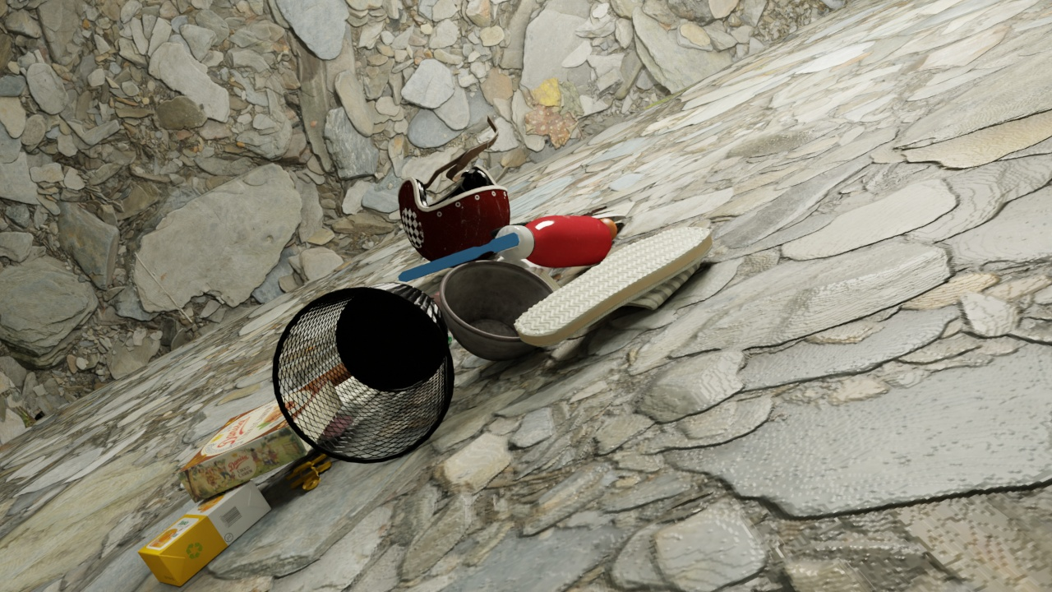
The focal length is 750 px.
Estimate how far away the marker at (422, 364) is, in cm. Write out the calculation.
Edges: (446, 333), (395, 390)
True size across the line of sight: about 10.6 cm
Size in the image = sqrt((446 - 395)^2 + (390 - 333)^2) = 76 px
Distance = focal length * true size / size in the image = 750 * 10.6 / 76 = 104.6 cm
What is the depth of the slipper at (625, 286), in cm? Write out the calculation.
Edges: (514, 325), (711, 246)
True size across the line of sight: about 24.1 cm
Size in the image = sqrt((711 - 514)^2 + (325 - 246)^2) = 212 px
Distance = focal length * true size / size in the image = 750 * 24.1 / 212 = 85.3 cm
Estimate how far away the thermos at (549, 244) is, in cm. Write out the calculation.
Edges: (494, 237), (615, 237)
True size across the line of sight: about 16.5 cm
Size in the image = 615 - 494 = 121 px
Distance = focal length * true size / size in the image = 750 * 16.5 / 121 = 102.3 cm
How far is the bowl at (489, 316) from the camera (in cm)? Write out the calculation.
Edges: (439, 290), (553, 290)
True size across the line of sight: about 13.6 cm
Size in the image = 553 - 439 = 114 px
Distance = focal length * true size / size in the image = 750 * 13.6 / 114 = 89.5 cm
